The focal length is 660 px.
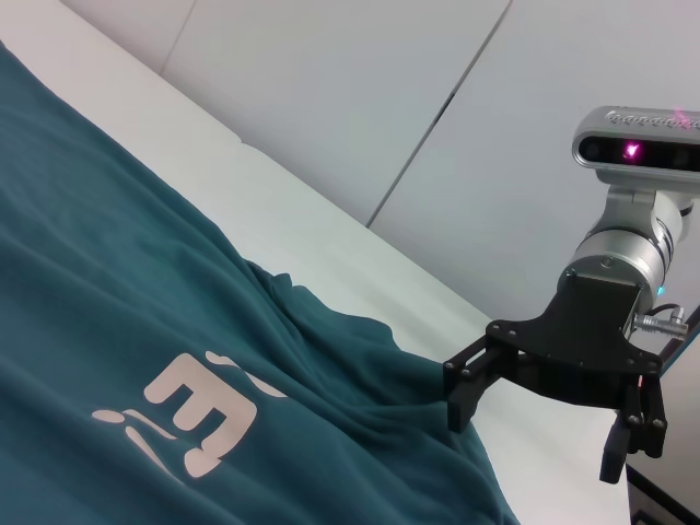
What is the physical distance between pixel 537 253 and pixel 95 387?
0.649 m

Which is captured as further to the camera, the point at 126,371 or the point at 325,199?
the point at 325,199

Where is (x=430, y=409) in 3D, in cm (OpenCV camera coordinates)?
(6.0, 9.9, 46.0)

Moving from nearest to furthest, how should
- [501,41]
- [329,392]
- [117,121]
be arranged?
[329,392] < [117,121] < [501,41]

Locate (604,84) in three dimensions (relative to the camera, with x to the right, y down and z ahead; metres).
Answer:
(0.309, -0.216, 0.797)

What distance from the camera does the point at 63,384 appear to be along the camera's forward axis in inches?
12.38

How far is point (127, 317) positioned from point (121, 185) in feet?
0.711

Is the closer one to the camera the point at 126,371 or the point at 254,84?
the point at 126,371

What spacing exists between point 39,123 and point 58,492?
394mm

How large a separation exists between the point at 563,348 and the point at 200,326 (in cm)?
21.6

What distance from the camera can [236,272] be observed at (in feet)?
1.626

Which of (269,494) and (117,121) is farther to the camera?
(117,121)

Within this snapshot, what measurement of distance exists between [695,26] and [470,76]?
0.831ft

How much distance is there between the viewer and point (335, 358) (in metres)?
0.470

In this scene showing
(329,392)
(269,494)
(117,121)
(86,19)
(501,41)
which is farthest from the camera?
(86,19)

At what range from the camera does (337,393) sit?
43.7 cm

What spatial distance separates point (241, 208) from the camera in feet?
2.193

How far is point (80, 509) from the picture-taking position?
25.7 cm

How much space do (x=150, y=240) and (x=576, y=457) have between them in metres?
0.413

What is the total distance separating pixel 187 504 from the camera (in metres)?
0.288

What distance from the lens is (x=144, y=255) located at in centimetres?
46.4

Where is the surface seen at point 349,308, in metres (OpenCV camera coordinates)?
(0.005, 0.038, 0.599)

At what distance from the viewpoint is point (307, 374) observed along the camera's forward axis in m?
0.425
